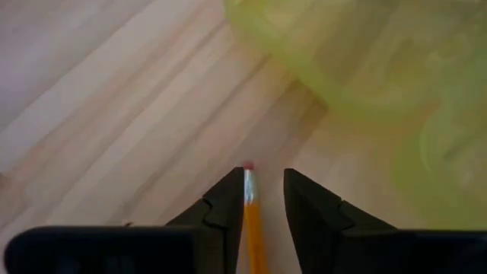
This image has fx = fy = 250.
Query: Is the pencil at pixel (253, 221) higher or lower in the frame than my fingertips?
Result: lower
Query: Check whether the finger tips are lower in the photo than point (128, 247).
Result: no
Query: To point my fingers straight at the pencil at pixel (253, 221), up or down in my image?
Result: down
